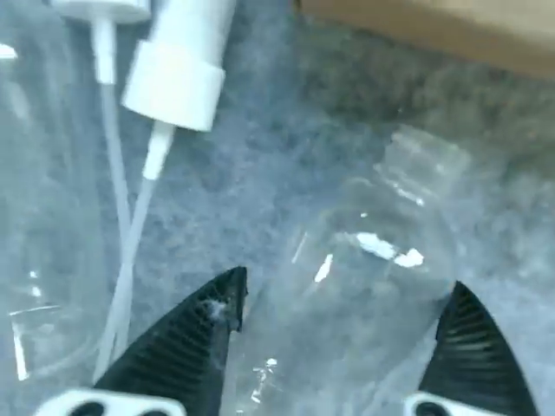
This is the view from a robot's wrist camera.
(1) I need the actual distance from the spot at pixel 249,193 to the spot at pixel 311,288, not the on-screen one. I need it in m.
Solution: roughly 0.035 m
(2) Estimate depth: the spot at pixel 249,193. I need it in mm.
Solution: roughly 114 mm
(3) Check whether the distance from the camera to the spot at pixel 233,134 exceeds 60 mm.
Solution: yep
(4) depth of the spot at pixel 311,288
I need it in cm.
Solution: roughly 11.9 cm
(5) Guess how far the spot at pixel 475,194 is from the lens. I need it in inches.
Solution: roughly 4.3 in
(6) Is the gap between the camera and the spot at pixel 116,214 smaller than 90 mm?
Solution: nope
